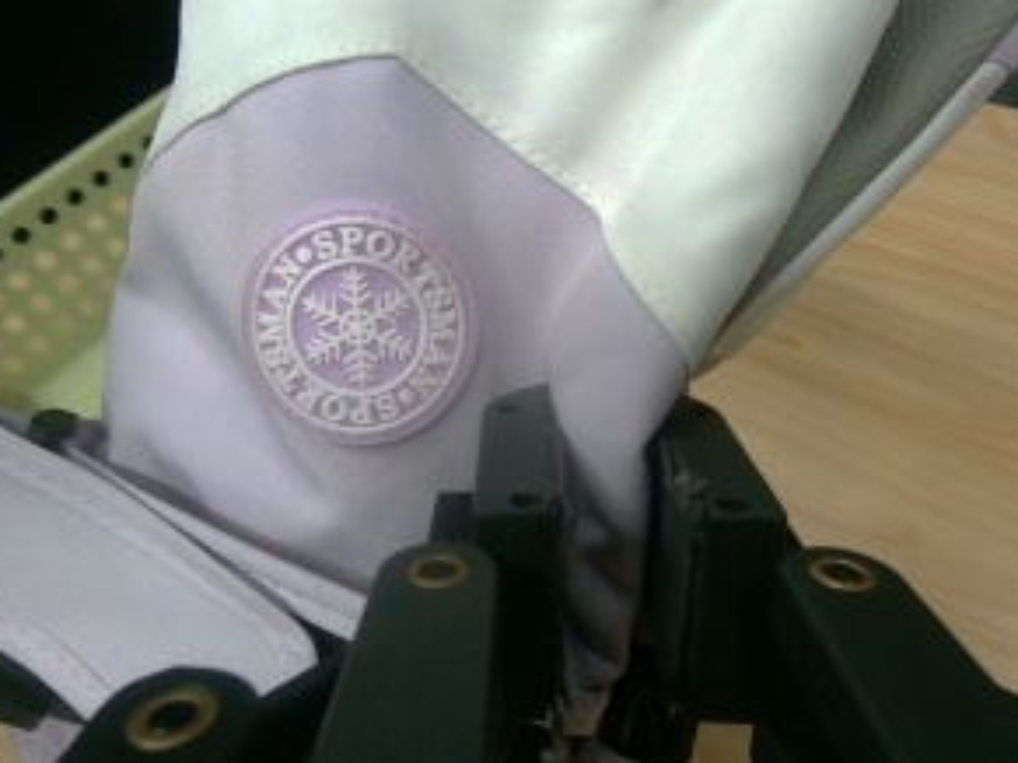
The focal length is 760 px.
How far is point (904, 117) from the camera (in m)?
0.094
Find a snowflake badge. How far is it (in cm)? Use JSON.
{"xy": [358, 323], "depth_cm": 9.9}
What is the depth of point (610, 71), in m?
0.095
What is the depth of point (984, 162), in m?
0.367
